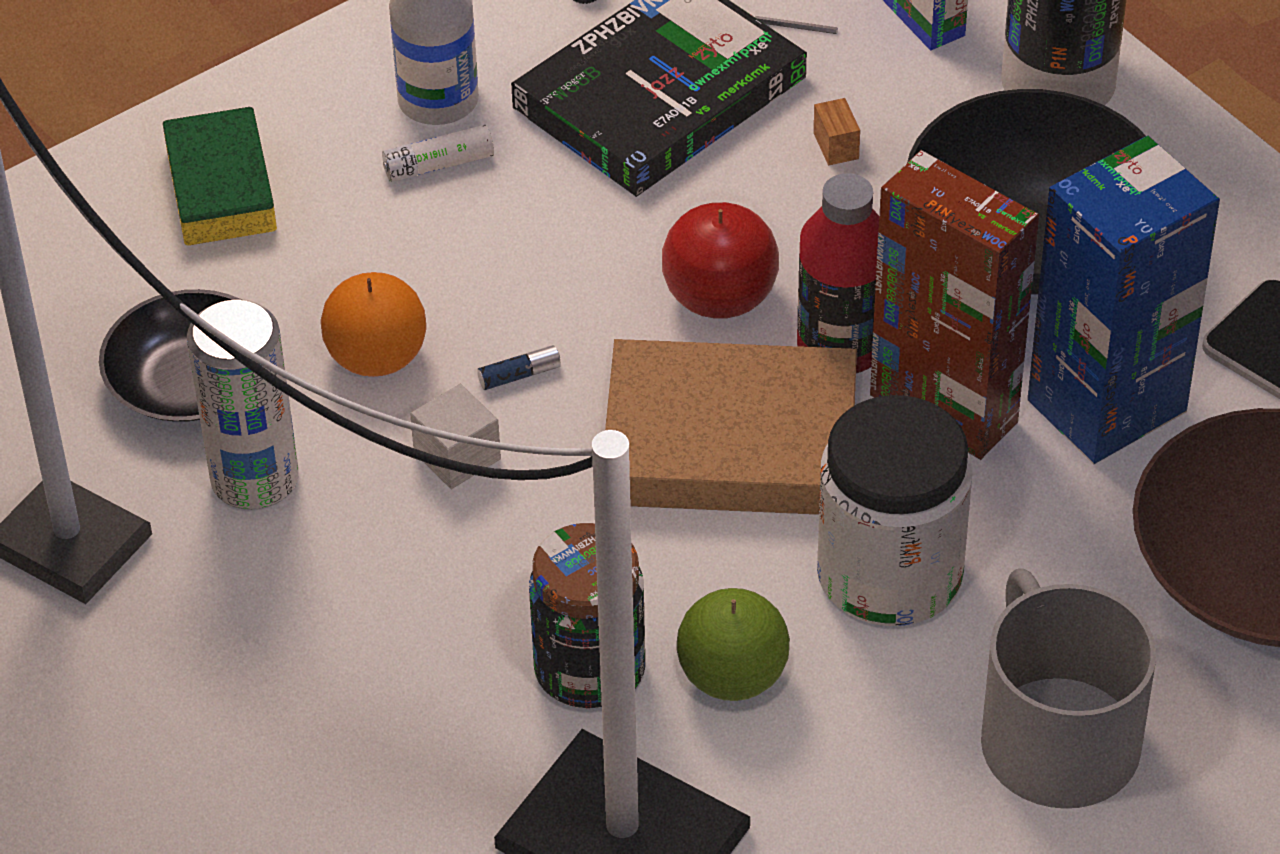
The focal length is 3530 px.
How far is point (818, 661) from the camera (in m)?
2.023
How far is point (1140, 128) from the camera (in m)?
2.305
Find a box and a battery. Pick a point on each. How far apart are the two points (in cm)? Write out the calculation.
Box: pixel (1121, 297), depth ~ 200.9 cm
Battery: pixel (519, 367), depth ~ 215.8 cm
Gap across the image ~ 35.0 cm
Depth gap = 215.8 - 200.9 = 14.9 cm
Straight-line distance = sqrt(gap across the image**2 + depth gap**2) = sqrt(35.0**2 + 14.9**2) = 38.0 cm
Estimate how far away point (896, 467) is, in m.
1.966
